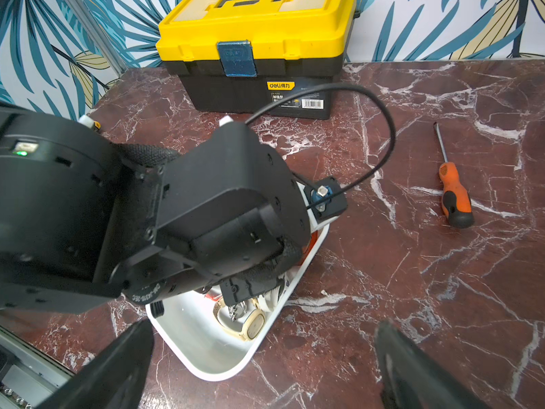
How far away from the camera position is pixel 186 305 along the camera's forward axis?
0.33 m

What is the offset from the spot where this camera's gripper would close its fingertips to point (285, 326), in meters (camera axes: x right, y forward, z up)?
(0.022, 0.207, -0.098)

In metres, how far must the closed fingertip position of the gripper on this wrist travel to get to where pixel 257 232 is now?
0.04

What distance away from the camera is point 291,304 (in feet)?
1.03

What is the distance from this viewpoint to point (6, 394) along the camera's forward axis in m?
0.31

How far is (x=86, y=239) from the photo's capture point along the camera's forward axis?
0.10 meters

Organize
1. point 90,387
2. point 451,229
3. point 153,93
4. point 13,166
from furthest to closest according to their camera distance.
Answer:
point 153,93 → point 451,229 → point 13,166 → point 90,387

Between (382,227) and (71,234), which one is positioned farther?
(382,227)

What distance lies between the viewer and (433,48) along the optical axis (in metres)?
0.53

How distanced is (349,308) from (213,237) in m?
0.25

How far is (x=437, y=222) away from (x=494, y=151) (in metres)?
0.16

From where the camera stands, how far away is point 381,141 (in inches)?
16.84

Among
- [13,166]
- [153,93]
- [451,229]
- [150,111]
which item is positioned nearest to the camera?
[13,166]

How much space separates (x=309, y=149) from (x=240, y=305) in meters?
0.29

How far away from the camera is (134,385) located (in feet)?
0.27

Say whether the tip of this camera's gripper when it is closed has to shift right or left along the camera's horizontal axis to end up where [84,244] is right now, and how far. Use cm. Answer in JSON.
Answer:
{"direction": "left", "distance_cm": 7.8}

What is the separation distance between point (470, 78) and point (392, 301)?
1.472 feet

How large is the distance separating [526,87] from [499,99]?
0.178 feet

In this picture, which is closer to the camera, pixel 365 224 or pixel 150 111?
pixel 365 224

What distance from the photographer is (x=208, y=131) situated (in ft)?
1.71

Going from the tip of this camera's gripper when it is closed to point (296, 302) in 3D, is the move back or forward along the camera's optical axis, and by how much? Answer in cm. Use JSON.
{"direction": "forward", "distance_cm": 21.9}

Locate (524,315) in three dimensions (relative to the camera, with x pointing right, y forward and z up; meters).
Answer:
(0.281, 0.277, -0.115)

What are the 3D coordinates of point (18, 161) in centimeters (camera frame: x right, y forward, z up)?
(-10.6, 8.9, 1.7)

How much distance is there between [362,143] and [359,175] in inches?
2.74

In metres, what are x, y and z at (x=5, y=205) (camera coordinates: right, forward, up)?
(-0.100, 0.080, 0.000)

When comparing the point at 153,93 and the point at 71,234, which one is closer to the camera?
the point at 71,234

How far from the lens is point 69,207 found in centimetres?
9.4
